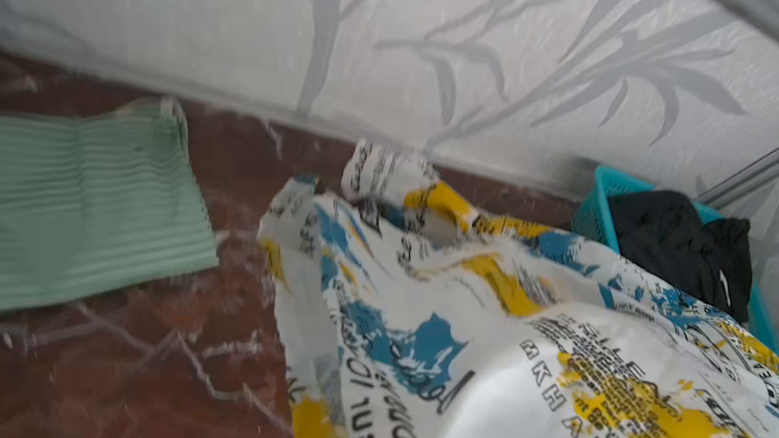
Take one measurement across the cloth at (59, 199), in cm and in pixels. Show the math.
Physical span: about 17.6 cm
Edge pixels: (42, 116), (79, 297)
Span in the image = sqrt((79 - 42)^2 + (297 - 116)^2) = 185 px
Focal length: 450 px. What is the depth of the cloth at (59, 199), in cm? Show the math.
Distance = focal length * physical span / span in the image = 450 * 17.6 / 185 = 42.8 cm
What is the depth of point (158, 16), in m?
0.501
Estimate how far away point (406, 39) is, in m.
0.558
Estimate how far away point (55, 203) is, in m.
0.407
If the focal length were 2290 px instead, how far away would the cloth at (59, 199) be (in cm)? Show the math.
Distance = focal length * physical span / span in the image = 2290 * 17.6 / 185 = 217.9 cm
